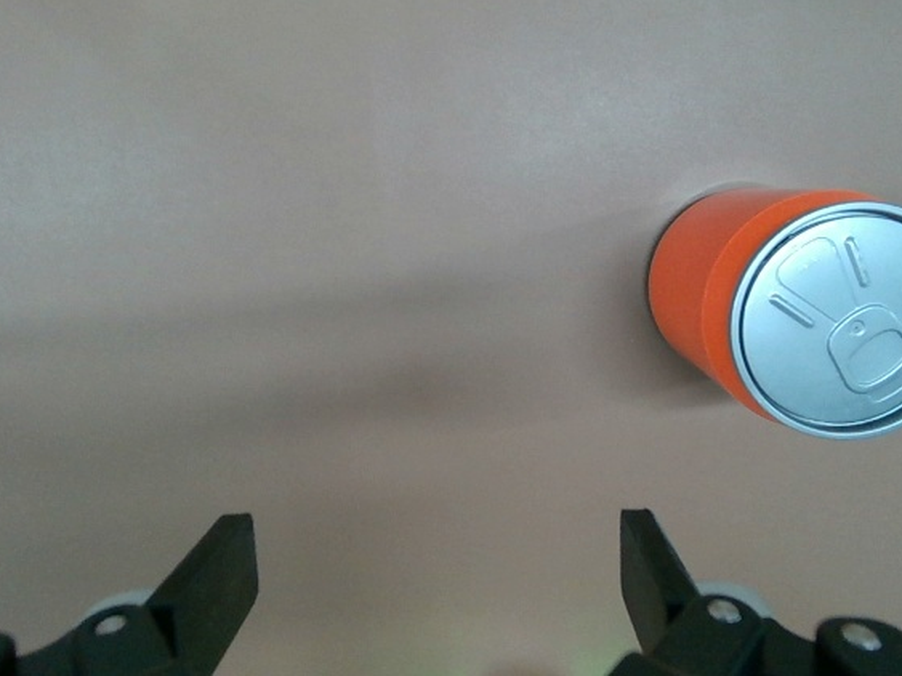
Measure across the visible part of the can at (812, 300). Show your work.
Real size ~ 16.5 cm
Edge pixels: (768, 416), (854, 190)
Size in pixels = sqrt((854 - 768)**2 + (416 - 190)**2) = 242 px
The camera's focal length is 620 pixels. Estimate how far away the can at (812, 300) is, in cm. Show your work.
Distance = focal length * real size / size in pixels = 620 * 16.5 / 242 = 42.3 cm
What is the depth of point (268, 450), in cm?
67.1
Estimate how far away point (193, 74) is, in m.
0.603
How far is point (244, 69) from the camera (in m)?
0.600
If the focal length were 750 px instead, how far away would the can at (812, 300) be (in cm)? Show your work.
Distance = focal length * real size / size in pixels = 750 * 16.5 / 242 = 51.1 cm
